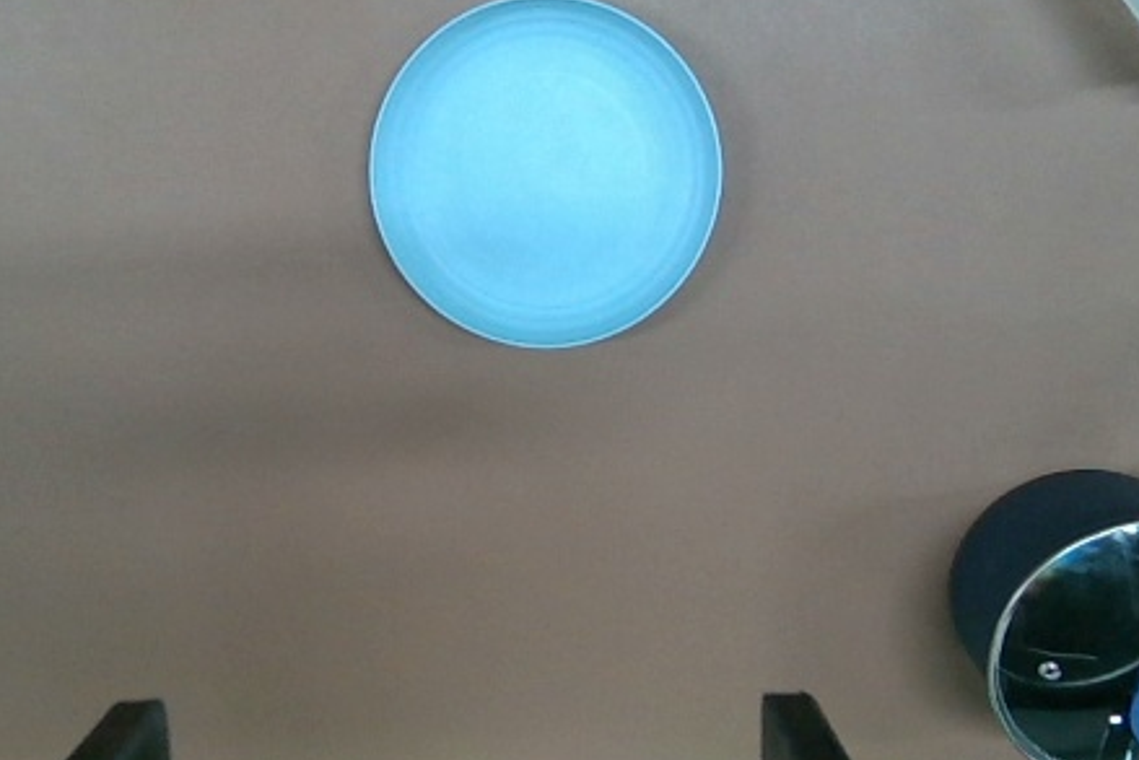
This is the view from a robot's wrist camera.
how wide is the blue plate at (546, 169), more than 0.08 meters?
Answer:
Yes
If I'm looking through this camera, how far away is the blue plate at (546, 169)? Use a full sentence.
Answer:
Along the camera's viewing axis, the blue plate at (546, 169) is 589 millimeters out.
